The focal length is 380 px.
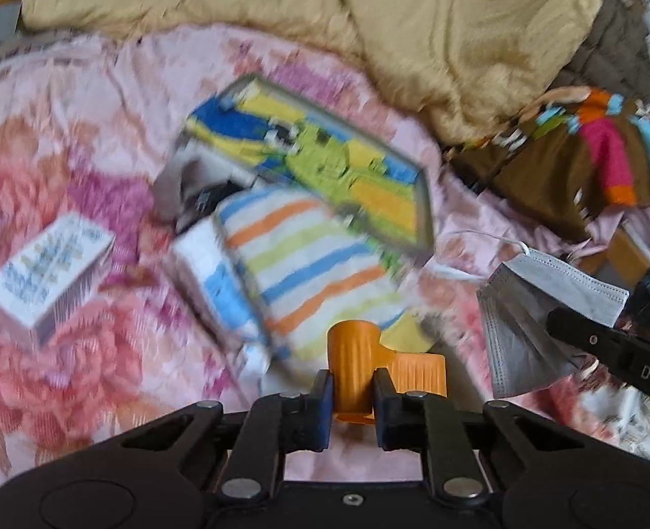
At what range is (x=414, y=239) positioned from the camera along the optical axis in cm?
53.3

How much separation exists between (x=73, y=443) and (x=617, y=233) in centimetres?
76.4

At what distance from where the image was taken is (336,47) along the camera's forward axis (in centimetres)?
65.7

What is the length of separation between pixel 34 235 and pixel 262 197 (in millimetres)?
184

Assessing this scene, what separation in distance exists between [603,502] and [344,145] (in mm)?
623

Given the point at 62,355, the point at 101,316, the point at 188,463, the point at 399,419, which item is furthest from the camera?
the point at 101,316

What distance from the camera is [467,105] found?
2.289ft

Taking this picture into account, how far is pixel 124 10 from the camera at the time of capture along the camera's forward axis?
0.50 m

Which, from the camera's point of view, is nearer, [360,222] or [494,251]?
[360,222]

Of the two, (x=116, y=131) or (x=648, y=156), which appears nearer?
(x=116, y=131)

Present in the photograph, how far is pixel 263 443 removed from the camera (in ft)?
0.25

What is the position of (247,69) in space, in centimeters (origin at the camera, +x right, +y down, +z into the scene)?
(-13.8, -33.6, 58.6)

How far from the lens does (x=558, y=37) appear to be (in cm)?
59.6

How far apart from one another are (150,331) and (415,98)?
2.031ft

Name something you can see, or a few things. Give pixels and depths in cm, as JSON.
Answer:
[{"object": "crumpled tan quilt", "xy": [399, 9], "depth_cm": 74.2}]

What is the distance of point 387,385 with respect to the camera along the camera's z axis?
0.12 meters

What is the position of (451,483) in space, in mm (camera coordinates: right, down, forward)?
(22, 39, 58)

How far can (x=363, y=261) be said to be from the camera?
29.9cm
